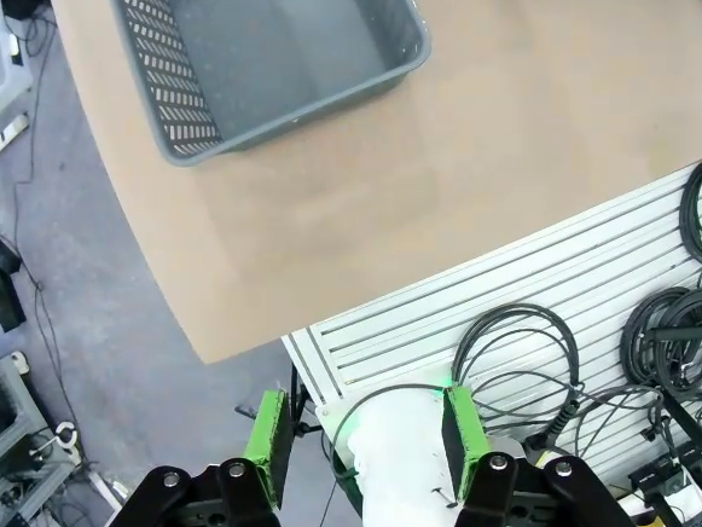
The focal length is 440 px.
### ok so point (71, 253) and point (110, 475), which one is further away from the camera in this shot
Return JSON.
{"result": "point (110, 475)"}

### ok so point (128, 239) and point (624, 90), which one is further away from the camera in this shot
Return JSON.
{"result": "point (128, 239)"}

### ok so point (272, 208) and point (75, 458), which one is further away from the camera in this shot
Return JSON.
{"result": "point (75, 458)"}

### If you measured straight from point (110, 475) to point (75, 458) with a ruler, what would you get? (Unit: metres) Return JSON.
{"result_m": 0.19}

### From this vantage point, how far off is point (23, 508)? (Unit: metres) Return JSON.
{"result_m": 1.20}

